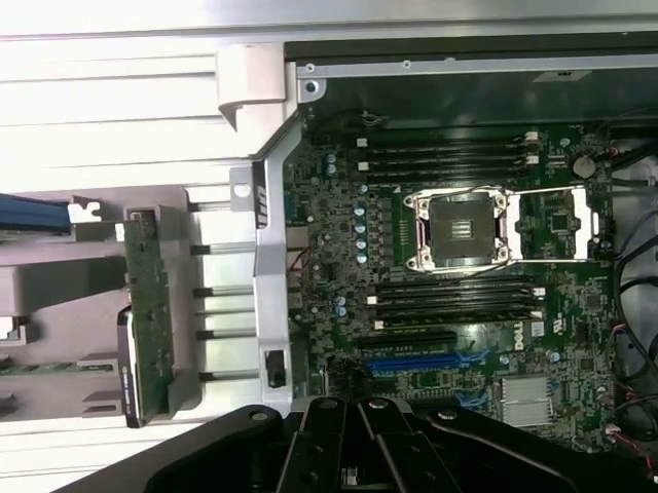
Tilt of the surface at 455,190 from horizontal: 2°
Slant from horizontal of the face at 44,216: 88°
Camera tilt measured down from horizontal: 88°
